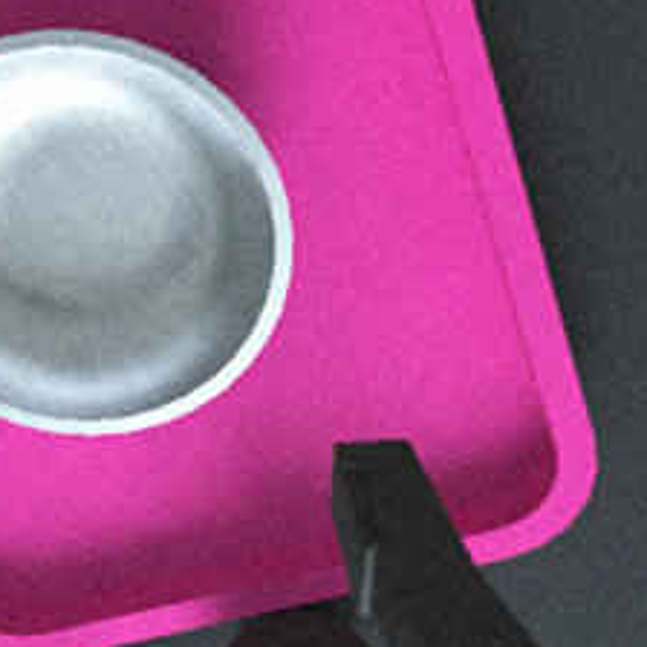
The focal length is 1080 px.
How far apart, point to point, are the surface at 556,564 and the bowl at 73,232? Measure in inches. Roughly is fine.
5 inches
Which sits further from the lens, the surface at 244,319 or the surface at 556,564?
the surface at 556,564
I want to know how far the surface at 244,319 is from the surface at 67,122. Measure in inches. Roughly is fine.
2 inches
How far does the camera sit from the bowl at 73,232? Measure in inches. Roughly is fine.
9 inches
which is deeper the surface at 148,564 or the surface at 313,200
the surface at 148,564
Need the closer of the surface at 628,527 and the surface at 67,122 to the camera.
the surface at 67,122
What is the Euclidean distance between the surface at 148,564 and the surface at 313,200? Measure in inches. Roughly is fine.
4 inches
